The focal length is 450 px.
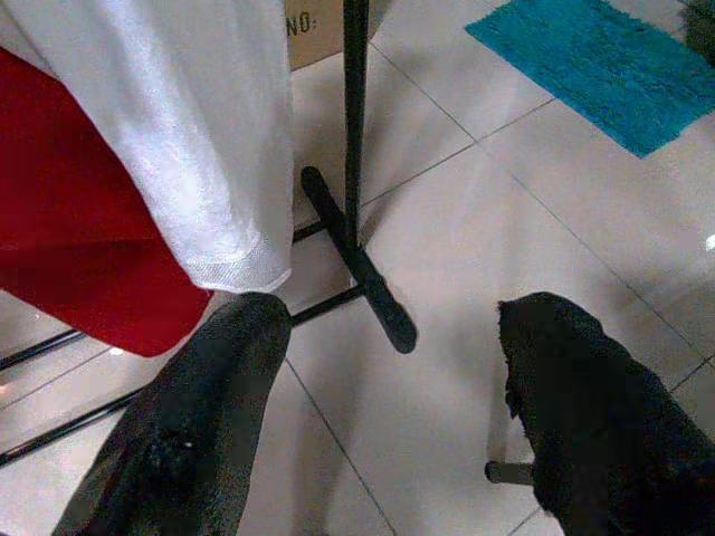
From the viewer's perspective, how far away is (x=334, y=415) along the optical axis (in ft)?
2.183

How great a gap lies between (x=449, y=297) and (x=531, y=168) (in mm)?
320

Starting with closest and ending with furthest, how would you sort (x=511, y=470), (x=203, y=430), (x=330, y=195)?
1. (x=203, y=430)
2. (x=511, y=470)
3. (x=330, y=195)

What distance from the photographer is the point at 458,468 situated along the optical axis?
2.082 ft

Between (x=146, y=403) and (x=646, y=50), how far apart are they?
1.225m

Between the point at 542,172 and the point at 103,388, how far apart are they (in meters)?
0.838

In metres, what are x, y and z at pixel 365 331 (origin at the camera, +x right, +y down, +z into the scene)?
(0.016, 0.109, 0.718)

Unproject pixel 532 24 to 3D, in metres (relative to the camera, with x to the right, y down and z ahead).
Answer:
(0.401, -0.543, 1.019)

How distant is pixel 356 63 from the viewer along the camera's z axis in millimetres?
455

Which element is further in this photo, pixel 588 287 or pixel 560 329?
pixel 588 287

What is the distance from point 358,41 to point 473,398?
510 millimetres

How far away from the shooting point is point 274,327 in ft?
0.306

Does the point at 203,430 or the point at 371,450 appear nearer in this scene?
the point at 203,430

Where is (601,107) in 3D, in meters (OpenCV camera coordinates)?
(0.503, -0.317, 0.918)

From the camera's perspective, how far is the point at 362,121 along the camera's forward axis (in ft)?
1.748

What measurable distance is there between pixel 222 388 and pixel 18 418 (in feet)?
2.591

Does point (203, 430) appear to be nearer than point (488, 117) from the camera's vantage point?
Yes

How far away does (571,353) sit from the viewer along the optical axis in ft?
0.248

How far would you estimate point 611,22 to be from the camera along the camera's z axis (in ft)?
3.325

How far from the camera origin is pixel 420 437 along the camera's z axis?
2.139 feet

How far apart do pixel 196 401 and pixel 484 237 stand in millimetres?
775

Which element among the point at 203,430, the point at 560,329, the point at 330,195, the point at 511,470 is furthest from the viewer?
the point at 330,195

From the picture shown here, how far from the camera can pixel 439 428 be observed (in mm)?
656
